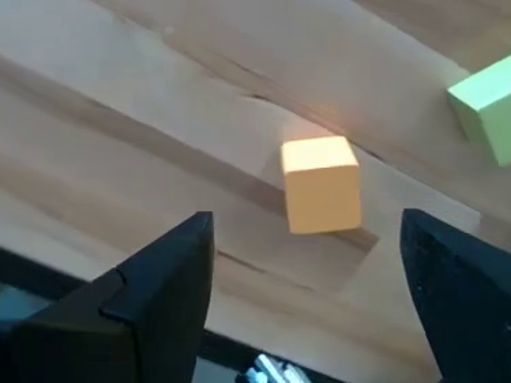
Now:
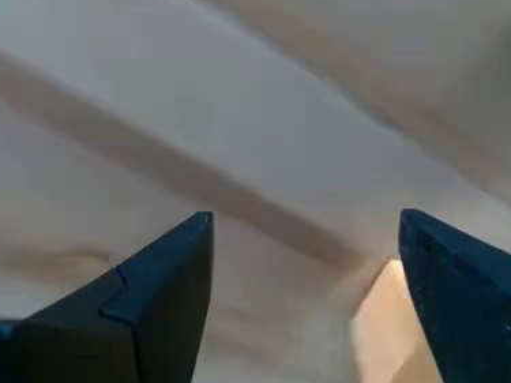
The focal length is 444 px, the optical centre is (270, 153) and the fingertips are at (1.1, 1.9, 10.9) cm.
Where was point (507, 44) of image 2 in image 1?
[432, 110]
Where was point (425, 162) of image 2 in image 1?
[402, 176]
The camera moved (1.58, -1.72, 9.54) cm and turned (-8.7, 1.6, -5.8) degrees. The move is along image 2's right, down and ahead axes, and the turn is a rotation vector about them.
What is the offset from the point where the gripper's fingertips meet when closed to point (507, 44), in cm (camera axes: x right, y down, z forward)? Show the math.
In image 1: (432, 110)
Lens distortion: small
With the camera's turn undone = (432, 110) rotated by (8.7, -1.6, 5.8) degrees = (429, 58)
Shift in x = 429 - 507 = -78 px
Pixels from centre = 429 - 270 = 159 px
Depth = (focal length * move right - pixels from centre * move ahead) / shift = (444 * 1.58 - 159 * 9.54) / (-78) = (701.52 - 1516.86) / (-78) = -815.34 / (-78) = 10.5 cm
Right of the camera = (x - centre x) * depth / focal length = (507 - 270) * 10.5 / 444 = 5.6 cm
Down from the camera = (y - centre y) * depth / focal length = (44 - 153) * 10.5 / 444 = -2.6 cm
Offset = (right, down, depth) - fingertips = (5.6, -2.6, 10.5) - (1.1, 1.9, 10.9) = (4.5, -4.5, -0.4) cm
Would closing now pinch that exact spot? no
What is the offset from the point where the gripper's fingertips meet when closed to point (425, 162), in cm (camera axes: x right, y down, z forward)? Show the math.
In image 1: (402, 176)
Lens distortion: small
With the camera's turn undone = (402, 176) rotated by (8.7, -1.6, 5.8) degrees = (389, 121)
Shift in y = 121 - 162 = -41 px
Pixels from centre = 121 - 153 = -32 px
Depth = (focal length * move down - pixels from centre * move ahead) / shift = (444 * (-1.72) - (-32) * 9.54) / (-41) = (-763.68 - (-305.28)) / (-41) = -458.4 / (-41) = 11.2 cm
Right of the camera = (x - centre x) * depth / focal length = (425 - 270) * 11.2 / 444 = 3.9 cm
Down from the camera = (y - centre y) * depth / focal length = (162 - 153) * 11.2 / 444 = 0.2 cm
Offset = (right, down, depth) - fingertips = (3.9, 0.2, 11.2) - (1.1, 1.9, 10.9) = (2.8, -1.7, 0.3) cm
Would closing now pinch that exact spot? maybe
